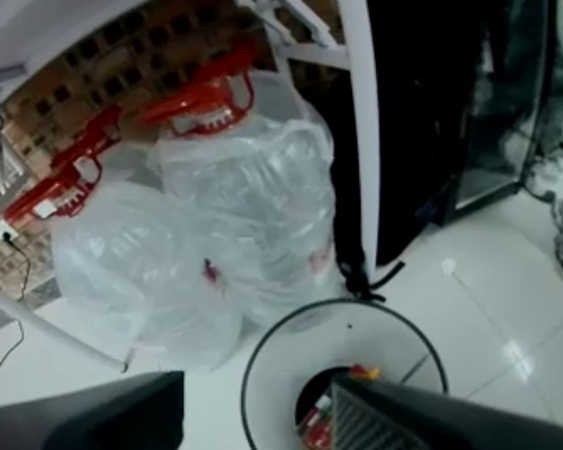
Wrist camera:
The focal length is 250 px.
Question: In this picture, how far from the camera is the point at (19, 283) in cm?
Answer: 79 cm

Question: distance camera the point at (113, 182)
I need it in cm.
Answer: 36 cm

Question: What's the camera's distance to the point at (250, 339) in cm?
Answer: 57 cm

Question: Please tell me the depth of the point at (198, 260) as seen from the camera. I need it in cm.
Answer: 43 cm

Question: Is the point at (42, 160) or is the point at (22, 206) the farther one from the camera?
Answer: the point at (42, 160)

